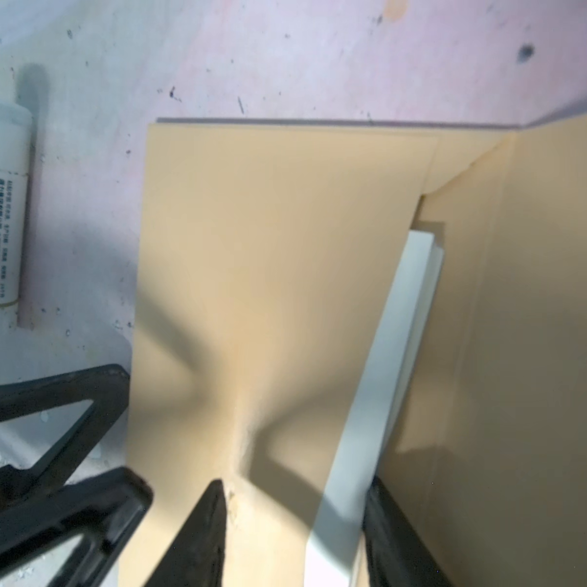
**Question:** If a spotlight sweeping sideways lit the letter first and then the envelope, which way was it moving, left or right?
(A) left
(B) right
**Answer:** A

**Question:** Someone named the side of the letter that the envelope is on and got it right. Which side did they name, left or right?
(A) left
(B) right
**Answer:** A

**Question:** If you spun the picture half a turn, which of the letter or the envelope would sit lower in the frame?
(A) the envelope
(B) the letter
**Answer:** A

